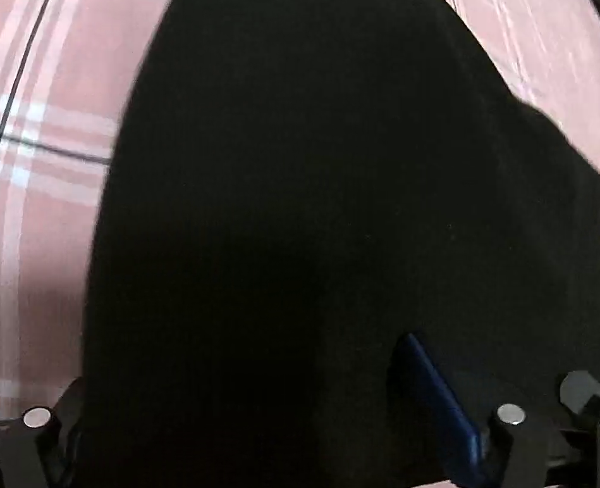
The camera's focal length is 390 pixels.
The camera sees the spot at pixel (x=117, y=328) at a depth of 82 mm.
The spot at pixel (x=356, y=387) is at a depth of 112 mm.
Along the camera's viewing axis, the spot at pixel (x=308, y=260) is 109 mm out.
